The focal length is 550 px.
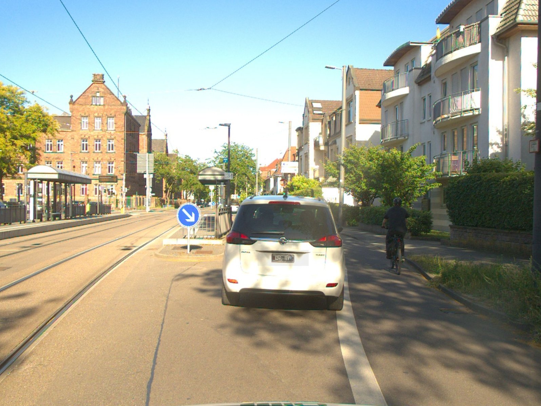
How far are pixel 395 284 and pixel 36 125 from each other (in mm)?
53377

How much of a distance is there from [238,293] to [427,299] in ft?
11.4

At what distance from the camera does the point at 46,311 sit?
7.69m

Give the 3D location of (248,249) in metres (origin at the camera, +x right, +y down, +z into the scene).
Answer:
(-0.31, 0.61, 7.57)

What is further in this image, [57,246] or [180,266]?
[57,246]

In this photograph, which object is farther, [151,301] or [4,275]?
[4,275]

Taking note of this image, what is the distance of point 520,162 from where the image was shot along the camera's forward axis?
23994mm

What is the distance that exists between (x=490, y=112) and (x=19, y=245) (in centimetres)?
2047

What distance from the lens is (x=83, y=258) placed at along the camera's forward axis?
14531 millimetres

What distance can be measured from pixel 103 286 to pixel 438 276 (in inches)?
267

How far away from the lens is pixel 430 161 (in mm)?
33650

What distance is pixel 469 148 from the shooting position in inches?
1069

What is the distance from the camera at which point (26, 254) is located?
15.7 meters

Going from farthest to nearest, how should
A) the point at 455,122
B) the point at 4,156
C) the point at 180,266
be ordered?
the point at 4,156 → the point at 455,122 → the point at 180,266

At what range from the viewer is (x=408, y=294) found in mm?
9857

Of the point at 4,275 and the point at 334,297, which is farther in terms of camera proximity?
the point at 4,275

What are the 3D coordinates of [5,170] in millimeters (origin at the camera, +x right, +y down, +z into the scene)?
(-26549, -3093, 53931)

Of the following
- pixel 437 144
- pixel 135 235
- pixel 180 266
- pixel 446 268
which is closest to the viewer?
pixel 446 268

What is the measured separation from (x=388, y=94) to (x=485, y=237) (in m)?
21.8

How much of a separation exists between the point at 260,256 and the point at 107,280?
429 cm

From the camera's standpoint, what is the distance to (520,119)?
23.9 metres

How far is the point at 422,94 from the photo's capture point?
34.6 metres

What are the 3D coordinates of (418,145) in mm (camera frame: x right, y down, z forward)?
(9276, -3463, 34621)
